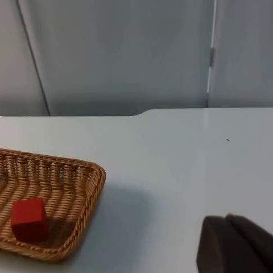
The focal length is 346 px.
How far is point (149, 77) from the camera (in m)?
0.816
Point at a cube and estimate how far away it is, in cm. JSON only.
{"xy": [29, 218], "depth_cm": 55.4}
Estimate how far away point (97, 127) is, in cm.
82.5
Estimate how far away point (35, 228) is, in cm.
55.9
